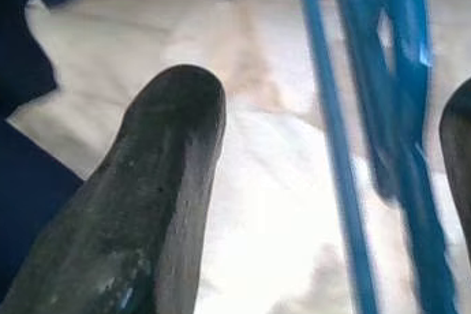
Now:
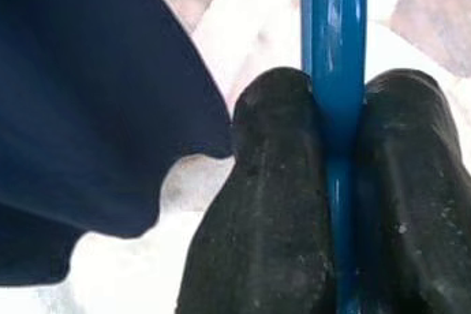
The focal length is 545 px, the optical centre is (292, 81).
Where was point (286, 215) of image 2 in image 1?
on the gripper
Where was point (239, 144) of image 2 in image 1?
on the gripper
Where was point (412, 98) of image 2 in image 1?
on the gripper
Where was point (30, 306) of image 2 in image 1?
out of view
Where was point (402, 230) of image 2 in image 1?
on the gripper
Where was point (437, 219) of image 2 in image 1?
on the gripper
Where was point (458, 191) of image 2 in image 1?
on the gripper
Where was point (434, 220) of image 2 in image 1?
on the gripper
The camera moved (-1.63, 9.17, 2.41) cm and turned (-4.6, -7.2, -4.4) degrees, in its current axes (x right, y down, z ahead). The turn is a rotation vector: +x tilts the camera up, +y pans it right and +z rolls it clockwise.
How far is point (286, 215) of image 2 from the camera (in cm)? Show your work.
In image 1: it moves with the camera, so can't triangulate
Depth: about 6.0 cm
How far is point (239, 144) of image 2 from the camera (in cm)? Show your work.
In image 1: it moves with the camera, so can't triangulate
Depth: about 7.6 cm
